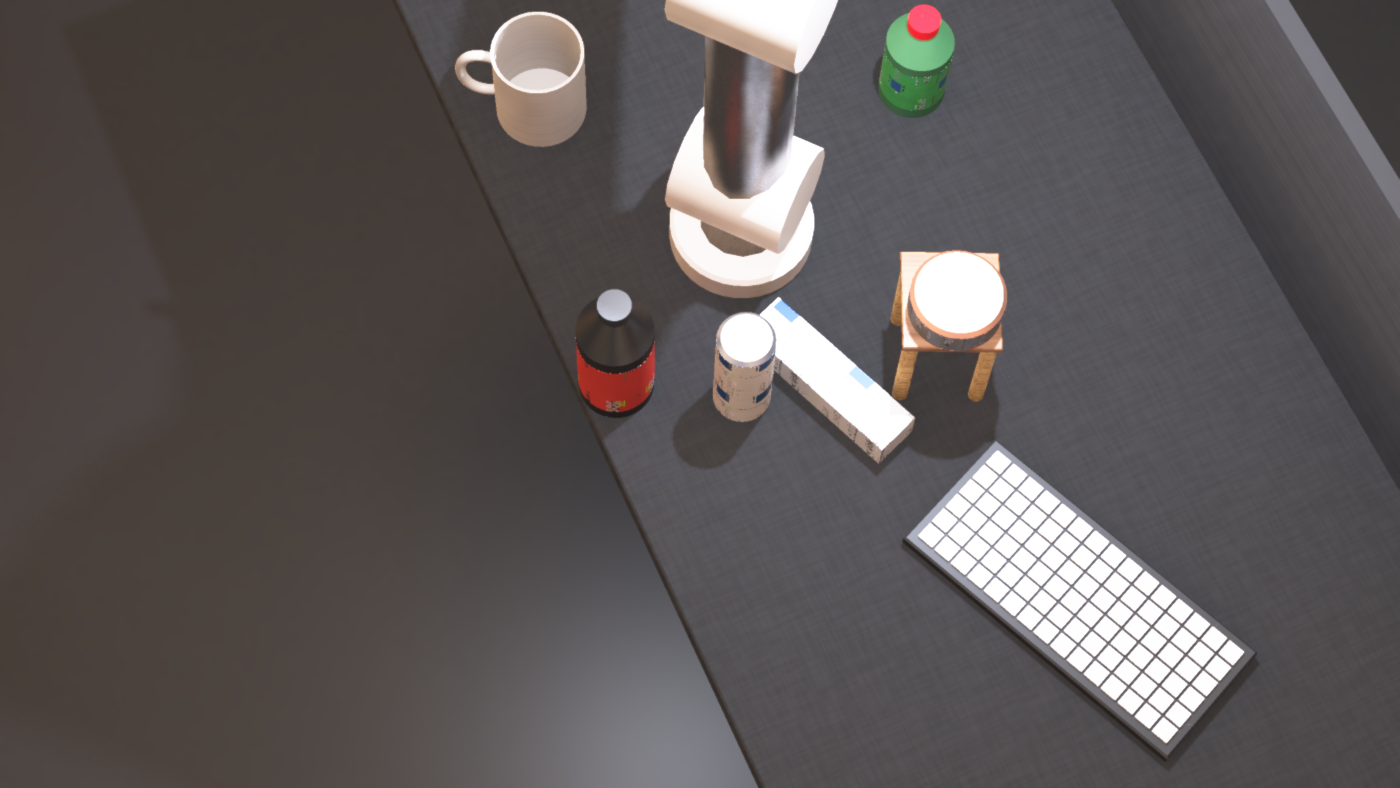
Q1. Q: distance between the can at pixel x=956, y=300 and the keyboard at pixel x=1080, y=599, in m?
A1. about 0.29 metres

Q2. I'm wondering how far the mug at pixel x=534, y=78 is from the bottle at pixel x=615, y=354. Answer in m.
A2. about 0.38 metres

Q3. I'd like the distance from the camera to the can at pixel x=956, y=300. Answer in m.
A3. about 2.23 metres

Q4. Roughly how far is the spot at pixel x=902, y=96 from the spot at pixel x=600, y=391 in the actual scene, in m?
A4. about 0.42 metres

Q5. what is distance between the spot at pixel x=985, y=307 and the spot at pixel x=134, y=114
Answer in m.
A5. about 1.42 metres

Q6. How far does the spot at pixel x=1207, y=628 sit from the spot at pixel x=1226, y=639, in m?
A6. about 0.02 metres

Q7. Would the keyboard at pixel x=1080, y=599 be more than 1 metre from the camera in this shot? Answer yes or no.
A7. yes

Q8. Does the gap between the lens and the mug at pixel x=534, y=78 exceed 5.9 metres? Answer yes or no.
A8. no

